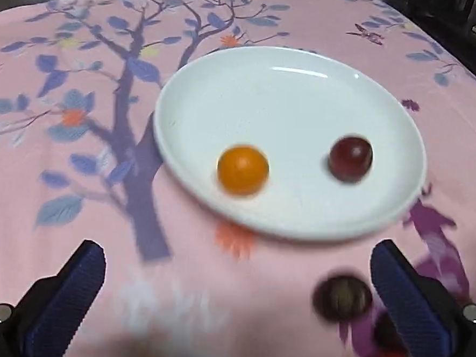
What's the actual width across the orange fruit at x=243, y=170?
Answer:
about 0.038 m
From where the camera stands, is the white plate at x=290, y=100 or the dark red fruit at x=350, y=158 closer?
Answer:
the dark red fruit
